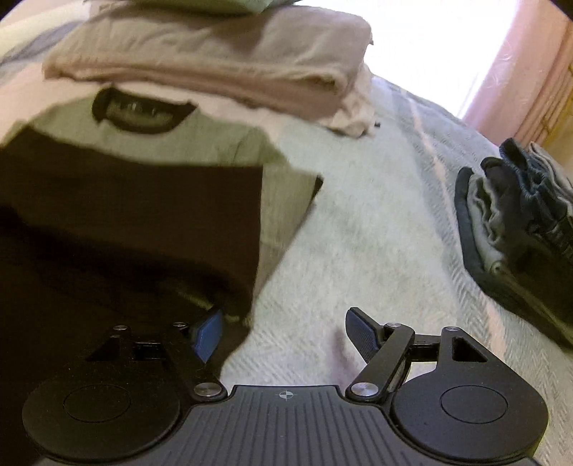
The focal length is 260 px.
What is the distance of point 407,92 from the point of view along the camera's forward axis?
68.5 cm

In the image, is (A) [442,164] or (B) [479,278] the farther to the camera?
(A) [442,164]

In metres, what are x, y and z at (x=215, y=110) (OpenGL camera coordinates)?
(-0.087, 0.190, -0.334)

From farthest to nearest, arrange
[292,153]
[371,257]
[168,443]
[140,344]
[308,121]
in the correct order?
[308,121]
[292,153]
[371,257]
[140,344]
[168,443]

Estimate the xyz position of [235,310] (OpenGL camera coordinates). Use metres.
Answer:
(-0.024, -0.036, -0.150)

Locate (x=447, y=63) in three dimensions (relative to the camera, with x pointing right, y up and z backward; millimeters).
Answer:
(838, 903, -896)

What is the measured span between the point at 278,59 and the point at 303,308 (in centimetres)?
35.0

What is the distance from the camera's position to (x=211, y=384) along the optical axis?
60 millimetres

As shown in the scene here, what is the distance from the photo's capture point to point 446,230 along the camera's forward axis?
28.5cm

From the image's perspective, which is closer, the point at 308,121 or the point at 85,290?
the point at 85,290

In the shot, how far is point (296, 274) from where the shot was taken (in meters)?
0.190

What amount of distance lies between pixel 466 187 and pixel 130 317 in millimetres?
473

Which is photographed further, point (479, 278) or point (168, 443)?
point (479, 278)

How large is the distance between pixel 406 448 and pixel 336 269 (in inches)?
6.60

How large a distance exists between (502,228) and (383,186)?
6.36 inches

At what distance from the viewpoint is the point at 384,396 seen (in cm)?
5.6

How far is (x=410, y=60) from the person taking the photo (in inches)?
37.79

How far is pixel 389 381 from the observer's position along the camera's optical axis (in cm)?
6.1

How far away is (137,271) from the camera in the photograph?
0.434ft

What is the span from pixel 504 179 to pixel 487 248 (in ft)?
0.362

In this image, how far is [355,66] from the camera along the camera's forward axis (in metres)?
0.328

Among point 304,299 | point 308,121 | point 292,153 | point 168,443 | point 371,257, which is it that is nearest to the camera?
point 168,443

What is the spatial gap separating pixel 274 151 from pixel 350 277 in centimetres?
15.0
